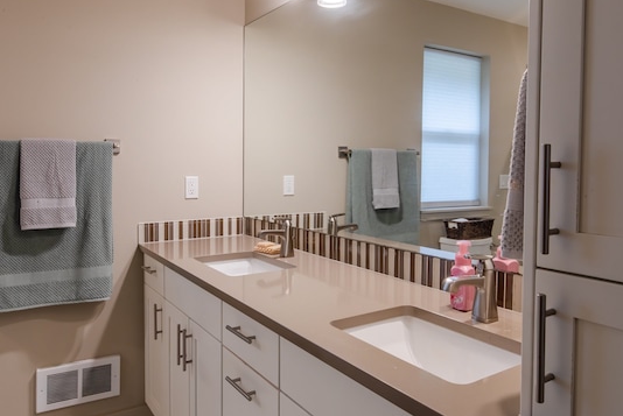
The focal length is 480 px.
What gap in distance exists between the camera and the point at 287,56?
7.83 ft

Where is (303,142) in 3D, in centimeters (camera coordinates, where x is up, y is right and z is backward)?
(32, -4, -233)

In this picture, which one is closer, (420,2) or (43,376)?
(420,2)

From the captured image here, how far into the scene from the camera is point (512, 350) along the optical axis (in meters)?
1.06

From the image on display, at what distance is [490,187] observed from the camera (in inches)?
55.2

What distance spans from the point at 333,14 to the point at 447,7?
0.68 metres

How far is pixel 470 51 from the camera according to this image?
1.45 m

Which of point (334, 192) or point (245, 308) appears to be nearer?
point (245, 308)

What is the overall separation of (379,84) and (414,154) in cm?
34

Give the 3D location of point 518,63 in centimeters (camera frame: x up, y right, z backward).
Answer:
(39, 56, -128)

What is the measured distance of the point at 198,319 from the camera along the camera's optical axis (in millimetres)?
1714

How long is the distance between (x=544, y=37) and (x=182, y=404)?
1.79 meters

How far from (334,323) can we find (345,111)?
1.13 metres

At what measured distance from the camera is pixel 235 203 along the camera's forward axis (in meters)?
2.59

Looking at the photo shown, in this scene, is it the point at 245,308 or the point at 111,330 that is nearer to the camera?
the point at 245,308

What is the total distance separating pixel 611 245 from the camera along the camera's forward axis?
2.05ft

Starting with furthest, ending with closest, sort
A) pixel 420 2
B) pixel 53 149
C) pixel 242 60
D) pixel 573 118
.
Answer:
pixel 242 60 > pixel 53 149 > pixel 420 2 > pixel 573 118

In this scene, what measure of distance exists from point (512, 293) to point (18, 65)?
2.09 metres

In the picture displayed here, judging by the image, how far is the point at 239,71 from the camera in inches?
100

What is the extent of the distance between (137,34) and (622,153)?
86.4 inches

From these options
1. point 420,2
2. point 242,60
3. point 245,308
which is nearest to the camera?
point 245,308

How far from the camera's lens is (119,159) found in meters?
2.26

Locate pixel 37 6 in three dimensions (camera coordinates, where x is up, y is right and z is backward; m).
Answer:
(0.86, -1.17, -2.04)
